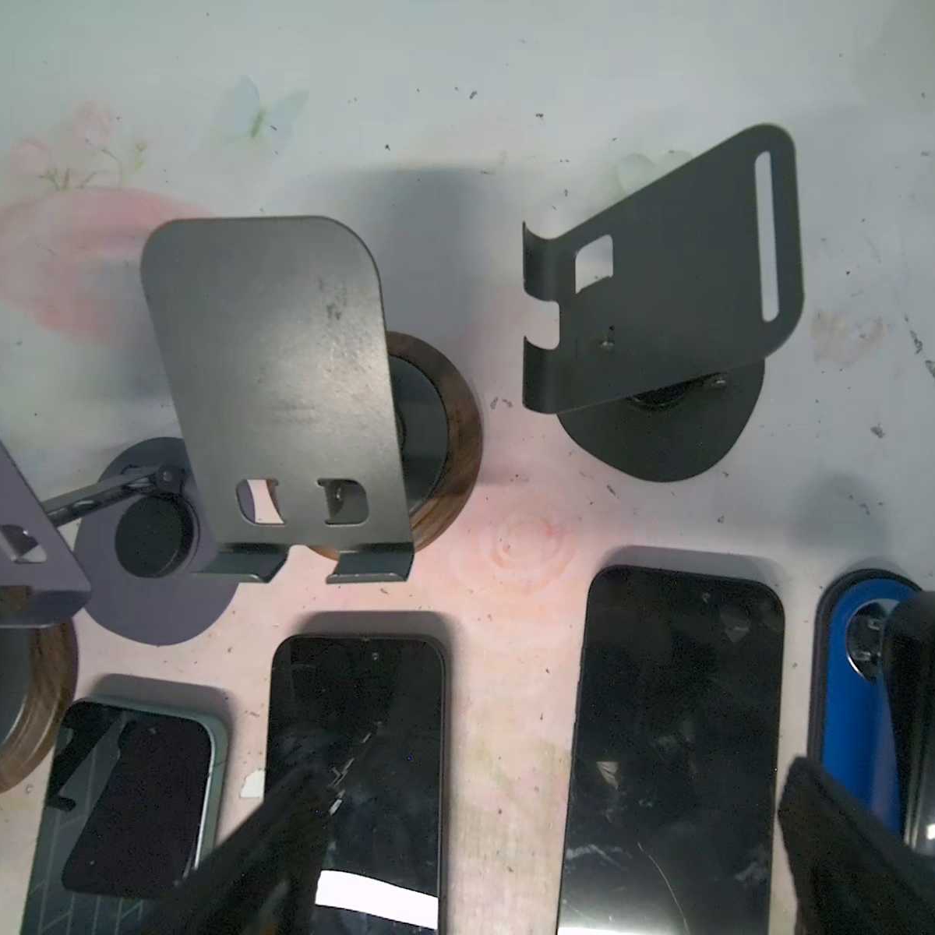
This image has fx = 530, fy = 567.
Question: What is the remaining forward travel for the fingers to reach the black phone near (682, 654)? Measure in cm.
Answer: I'd say 9 centimetres.

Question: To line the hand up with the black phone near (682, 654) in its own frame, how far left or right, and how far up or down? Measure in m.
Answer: Move 0.05 metres right and 0.05 metres down.

